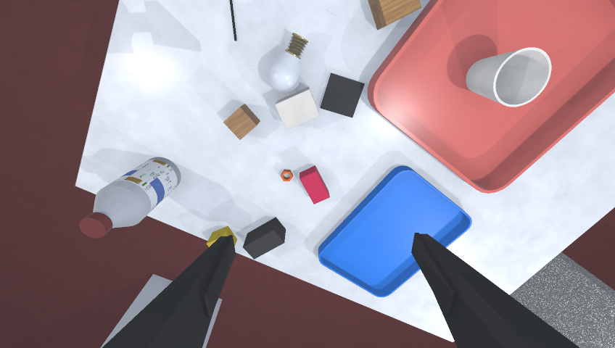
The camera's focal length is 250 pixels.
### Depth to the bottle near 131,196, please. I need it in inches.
~13.5 in

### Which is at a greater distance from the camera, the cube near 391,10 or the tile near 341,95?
the tile

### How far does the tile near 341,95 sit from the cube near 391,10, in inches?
~5.1 in

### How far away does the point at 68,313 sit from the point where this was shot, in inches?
~65.4 in

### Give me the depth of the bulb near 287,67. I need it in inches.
~13.8 in

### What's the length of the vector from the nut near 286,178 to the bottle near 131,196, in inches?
~9.2 in

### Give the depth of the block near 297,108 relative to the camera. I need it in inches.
~14.7 in

